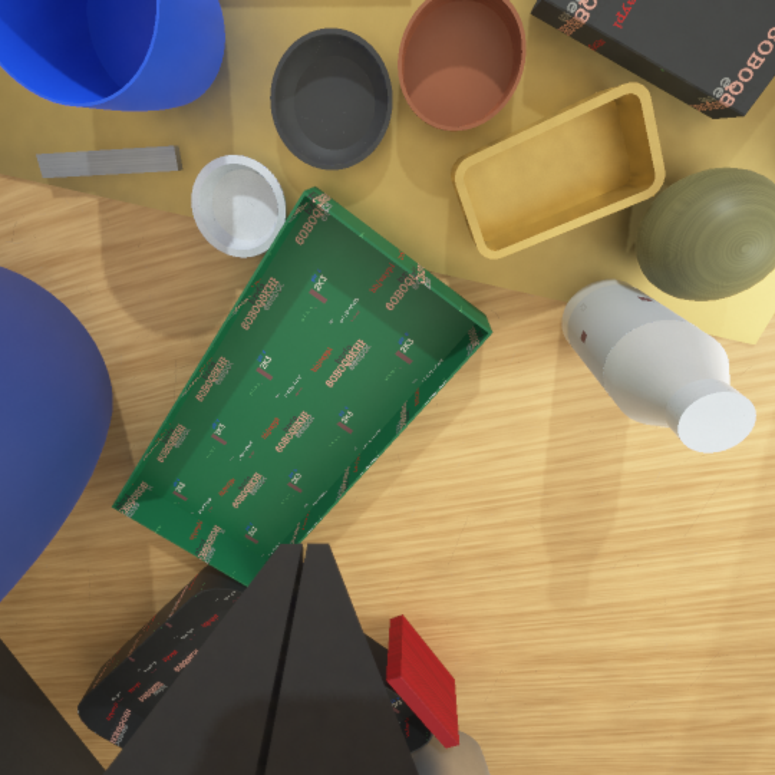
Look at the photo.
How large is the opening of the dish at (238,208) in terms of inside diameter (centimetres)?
5 cm
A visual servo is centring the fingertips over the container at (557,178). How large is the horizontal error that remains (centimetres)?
12 cm
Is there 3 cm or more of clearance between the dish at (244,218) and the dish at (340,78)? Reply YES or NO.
NO
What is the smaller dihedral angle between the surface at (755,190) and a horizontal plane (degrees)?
49 degrees
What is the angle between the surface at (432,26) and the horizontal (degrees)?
0 degrees
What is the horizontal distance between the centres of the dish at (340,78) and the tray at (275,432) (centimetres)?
22 cm
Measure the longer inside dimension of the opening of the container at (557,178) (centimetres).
9 cm
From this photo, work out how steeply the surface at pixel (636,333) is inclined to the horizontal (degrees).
90 degrees
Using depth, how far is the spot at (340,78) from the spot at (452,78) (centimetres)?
7 cm
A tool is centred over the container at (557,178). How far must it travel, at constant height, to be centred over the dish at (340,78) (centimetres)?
14 cm
